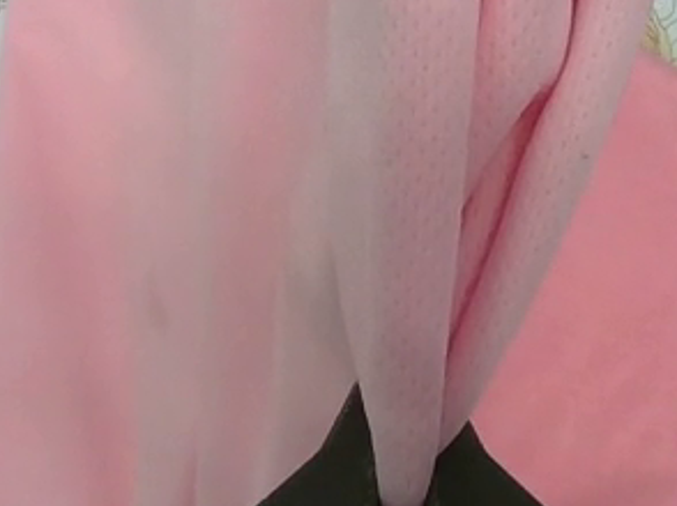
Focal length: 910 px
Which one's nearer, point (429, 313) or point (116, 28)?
Point (429, 313) is closer.
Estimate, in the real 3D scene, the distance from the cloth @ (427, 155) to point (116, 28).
The distance is about 18.9 centimetres.
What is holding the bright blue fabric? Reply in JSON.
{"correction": "The fabric is pale pink, not bright blue.", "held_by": "dark gripper jaws"}
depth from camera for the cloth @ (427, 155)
I'd estimate 9.0 centimetres.
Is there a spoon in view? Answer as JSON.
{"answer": "no"}
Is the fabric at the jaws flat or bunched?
It is bunched into folds.
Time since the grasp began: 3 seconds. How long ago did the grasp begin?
The grasp began 3 seconds ago.
